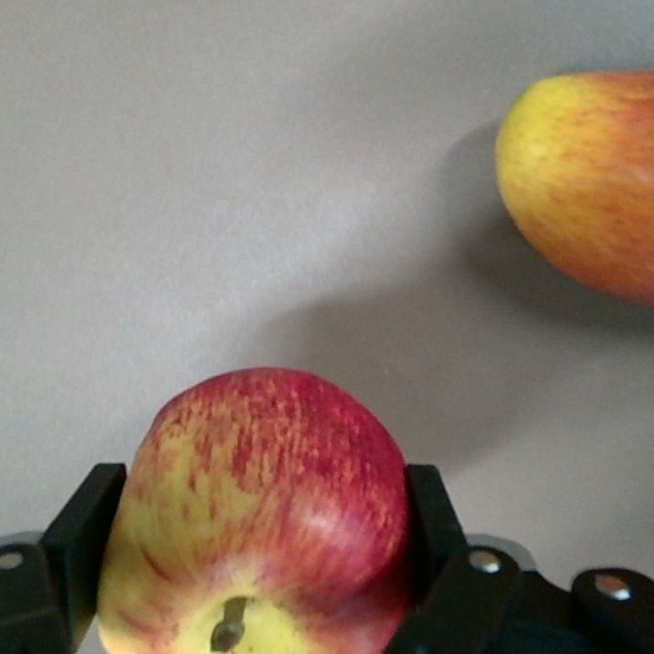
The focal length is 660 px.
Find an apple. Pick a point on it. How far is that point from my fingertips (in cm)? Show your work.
Where the fingertips would meet: at (264, 515), depth: about 16.4 cm
Apple: at (257, 548), depth: about 11.9 cm
Ahead = object depth - fingertip depth = 11.9 - 16.4 = -4.5 cm
Right of the fingertips: about 0.1 cm
Down from the fingertips: about -1.1 cm
Straight-line distance = sqrt(ahead^2 + right^2 + down^2) = sqrt((-4.5)^2 + 0.1^2 + (-1.1)^2) = 4.6 cm
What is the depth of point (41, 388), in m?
0.243
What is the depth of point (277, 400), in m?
0.139
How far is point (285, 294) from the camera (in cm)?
22.4
